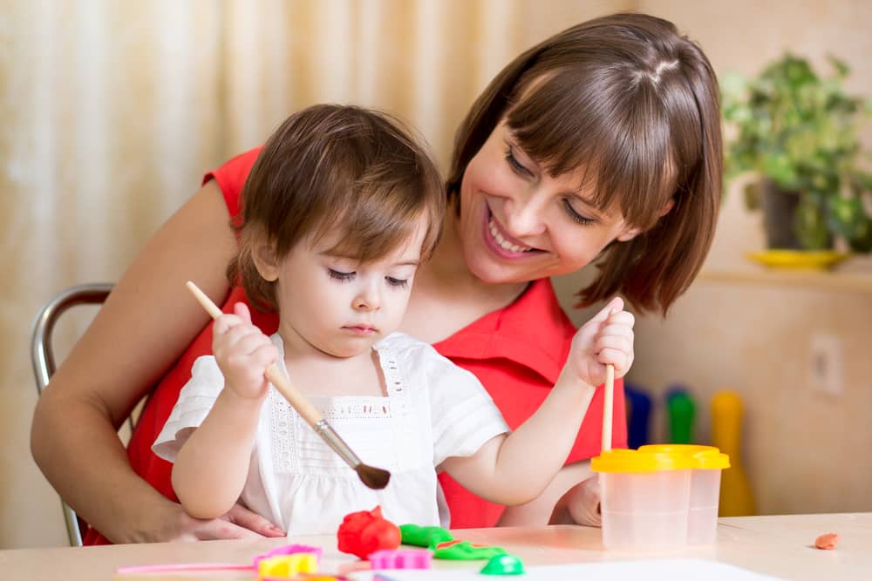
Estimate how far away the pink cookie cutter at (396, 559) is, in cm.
166.3
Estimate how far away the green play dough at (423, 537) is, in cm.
173.4
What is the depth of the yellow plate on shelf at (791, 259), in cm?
267.6
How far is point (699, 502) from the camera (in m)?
1.76
